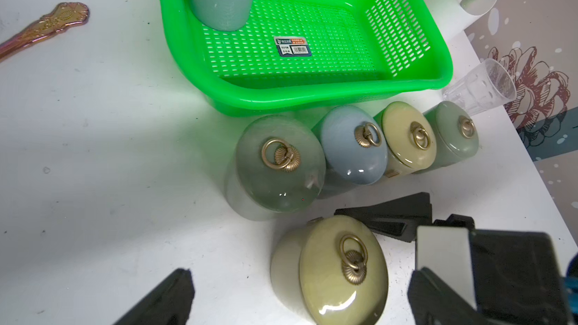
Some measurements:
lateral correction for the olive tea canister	Right
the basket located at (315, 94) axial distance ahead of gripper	14.8 cm
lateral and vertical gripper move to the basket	Right 1.2 cm; up 3.0 cm
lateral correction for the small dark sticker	Left
